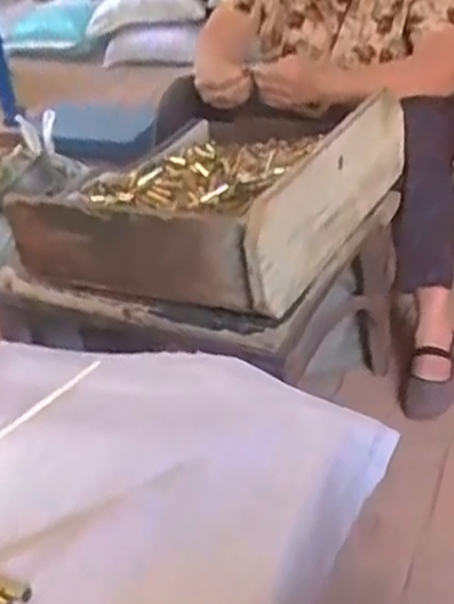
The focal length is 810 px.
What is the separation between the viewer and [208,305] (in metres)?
0.978

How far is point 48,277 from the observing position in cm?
108.2

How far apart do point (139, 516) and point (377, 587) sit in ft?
2.128

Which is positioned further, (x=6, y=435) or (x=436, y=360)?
(x=436, y=360)

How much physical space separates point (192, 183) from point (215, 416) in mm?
541

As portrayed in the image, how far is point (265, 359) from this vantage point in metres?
0.945

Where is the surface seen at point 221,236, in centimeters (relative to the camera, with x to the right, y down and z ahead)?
(-0.5, -7.1, 90.4)

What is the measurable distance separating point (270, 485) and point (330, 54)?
110.7cm

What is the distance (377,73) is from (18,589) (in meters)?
1.190

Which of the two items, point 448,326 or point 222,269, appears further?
point 448,326

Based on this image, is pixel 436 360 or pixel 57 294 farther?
pixel 436 360

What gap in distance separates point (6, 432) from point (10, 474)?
0.135 ft

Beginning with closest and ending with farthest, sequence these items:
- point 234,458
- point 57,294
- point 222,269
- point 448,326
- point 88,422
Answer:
point 234,458, point 88,422, point 222,269, point 57,294, point 448,326

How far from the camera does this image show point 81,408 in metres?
0.606

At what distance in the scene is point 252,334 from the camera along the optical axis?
37.37 inches

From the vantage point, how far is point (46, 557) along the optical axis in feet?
1.619

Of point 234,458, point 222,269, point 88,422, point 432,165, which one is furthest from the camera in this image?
point 432,165

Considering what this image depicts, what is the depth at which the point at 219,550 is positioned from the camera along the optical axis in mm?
471

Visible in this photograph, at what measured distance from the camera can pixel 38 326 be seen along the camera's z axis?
4.170 ft

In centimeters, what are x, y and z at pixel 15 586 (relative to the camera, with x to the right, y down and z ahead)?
(-12.6, 16.9, 48.0)

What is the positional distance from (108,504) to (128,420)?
0.256 feet

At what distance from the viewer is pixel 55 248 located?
41.20 inches

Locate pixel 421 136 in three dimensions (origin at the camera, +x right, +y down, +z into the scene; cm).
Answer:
(30.3, -25.7, 127.6)
